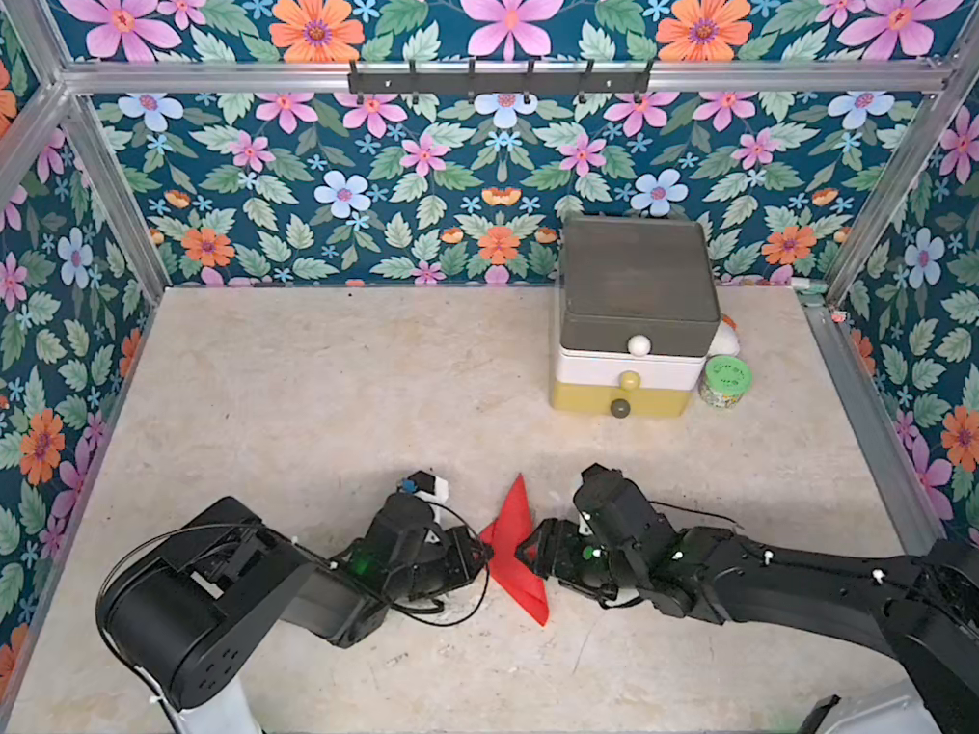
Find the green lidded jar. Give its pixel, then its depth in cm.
(725, 380), 104.5 cm
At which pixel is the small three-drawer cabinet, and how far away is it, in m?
(638, 310), 0.918 m
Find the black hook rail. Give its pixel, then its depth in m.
(412, 81), 0.946 m
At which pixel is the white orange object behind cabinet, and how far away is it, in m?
(727, 339), 1.095 m
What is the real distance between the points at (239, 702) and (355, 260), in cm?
77.8
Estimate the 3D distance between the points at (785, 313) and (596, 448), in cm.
43.8
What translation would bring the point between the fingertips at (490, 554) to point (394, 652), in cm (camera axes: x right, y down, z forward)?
-11.8, 9.7, -7.3
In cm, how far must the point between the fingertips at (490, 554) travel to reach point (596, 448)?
22.7
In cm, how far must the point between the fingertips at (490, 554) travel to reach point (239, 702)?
40.0
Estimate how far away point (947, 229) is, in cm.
99.2
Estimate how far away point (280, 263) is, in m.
1.231
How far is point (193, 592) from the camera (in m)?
0.501
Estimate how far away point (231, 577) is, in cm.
54.3
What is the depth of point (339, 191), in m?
1.110
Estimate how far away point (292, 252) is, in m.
1.208
